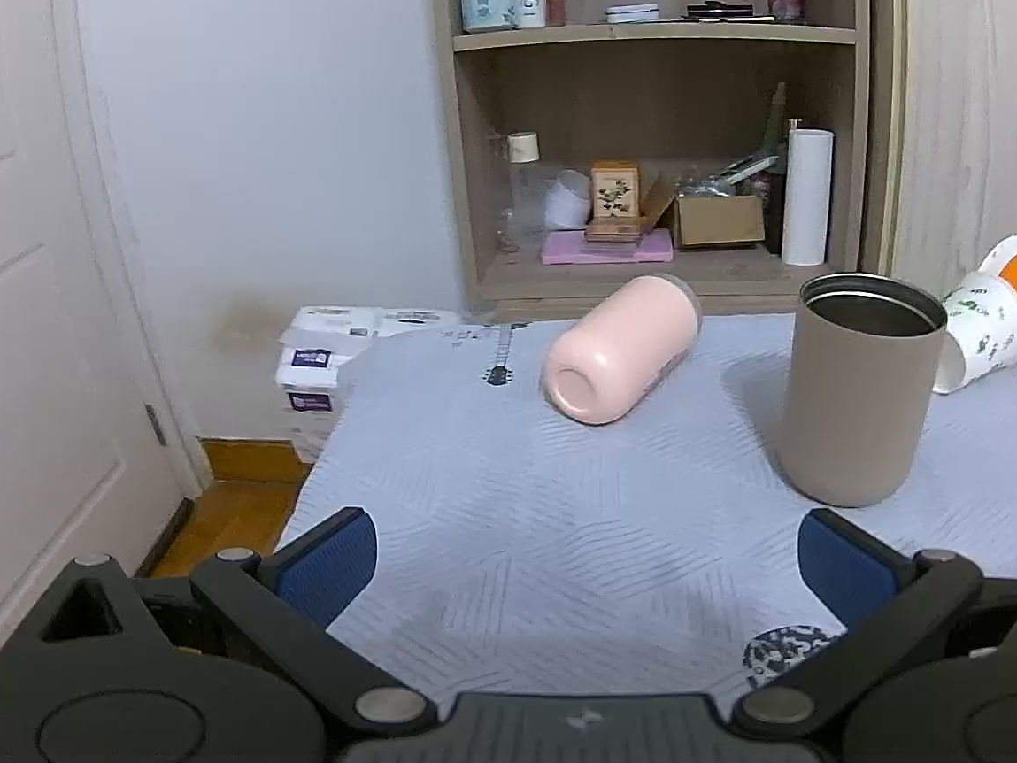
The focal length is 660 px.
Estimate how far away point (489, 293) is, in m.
0.82
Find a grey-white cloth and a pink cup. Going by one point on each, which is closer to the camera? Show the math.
Grey-white cloth: at (555, 522), depth ≈ 32.1 cm
Pink cup: at (621, 361), depth ≈ 37.5 cm
Depths: 32.1 < 37.5
Closer to the camera: grey-white cloth
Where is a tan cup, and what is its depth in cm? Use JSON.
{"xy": [860, 394], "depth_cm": 28.3}
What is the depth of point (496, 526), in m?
0.32
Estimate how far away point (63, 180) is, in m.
0.94
